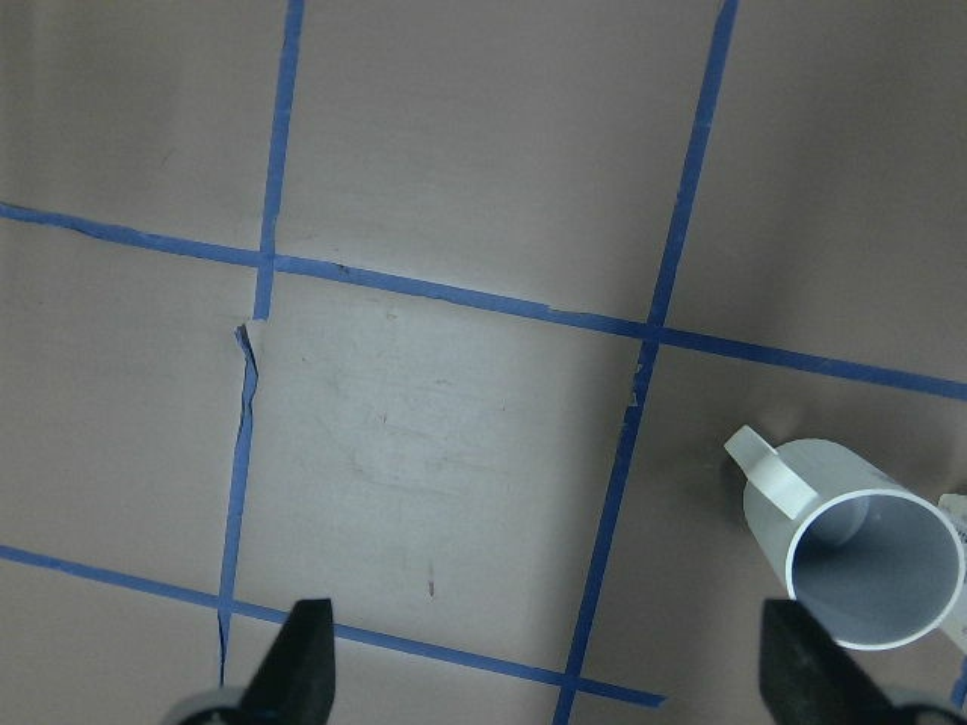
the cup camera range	41.6 cm.
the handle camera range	34.7 cm.
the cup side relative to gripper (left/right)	Right.
